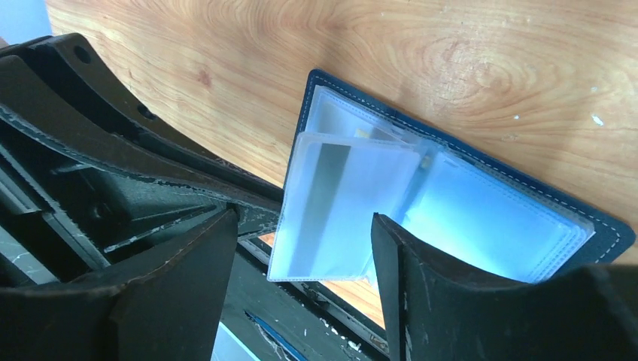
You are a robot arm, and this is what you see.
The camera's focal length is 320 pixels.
1. Pick the farther one: the surface at (x=541, y=161) or the surface at (x=587, y=266). Reply in plain English.
The surface at (x=541, y=161) is deeper.
2. Is the camera closer to the surface at (x=555, y=226) than to the surface at (x=238, y=232)? Write 1 for yes and 0 for no.
1
3. How much is the distance from the surface at (x=541, y=161) to the surface at (x=63, y=75)? Reply in plain English.
approx 19.2 centimetres
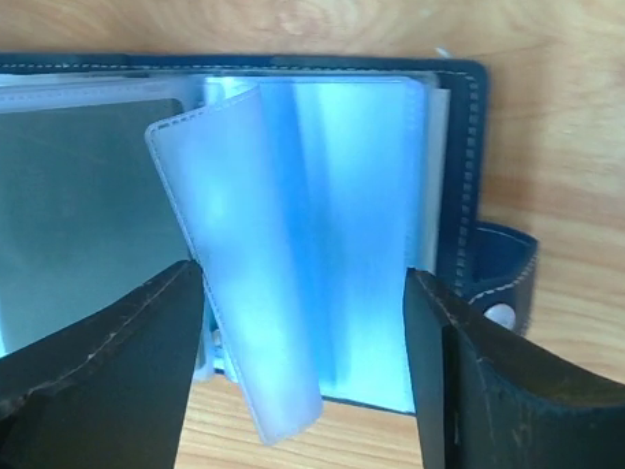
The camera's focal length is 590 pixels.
4. Pick the farther one: the surface at (x=384, y=41) or the surface at (x=484, y=419). Reply in plain English.
The surface at (x=384, y=41) is deeper.
5. Is the camera closer to the surface at (x=595, y=384) than to the surface at (x=235, y=283)? Write 1 for yes and 0 for no.
1
6. How much is the distance from the surface at (x=520, y=137) to the surface at (x=484, y=419)? Reply in plain English.
approx 9.9 centimetres
